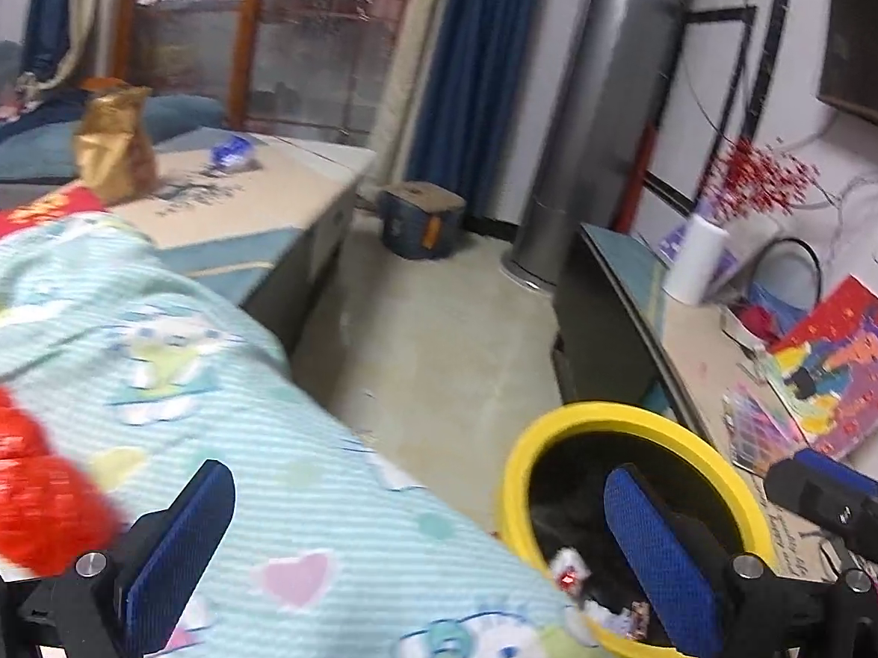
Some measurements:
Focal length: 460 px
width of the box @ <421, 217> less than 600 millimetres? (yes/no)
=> Yes.
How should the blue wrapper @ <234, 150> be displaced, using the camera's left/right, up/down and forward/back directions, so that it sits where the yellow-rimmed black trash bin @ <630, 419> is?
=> Right by 698 millimetres, then down by 579 millimetres, then back by 647 millimetres.
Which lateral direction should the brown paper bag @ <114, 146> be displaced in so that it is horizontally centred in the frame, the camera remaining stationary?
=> Right.
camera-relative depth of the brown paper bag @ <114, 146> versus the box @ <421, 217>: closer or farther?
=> Closer.
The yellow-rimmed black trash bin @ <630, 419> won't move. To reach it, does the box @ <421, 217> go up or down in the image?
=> Down.
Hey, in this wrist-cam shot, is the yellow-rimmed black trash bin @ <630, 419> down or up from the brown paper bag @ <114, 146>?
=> Down.
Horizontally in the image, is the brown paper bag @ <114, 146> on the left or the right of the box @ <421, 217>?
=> Left.
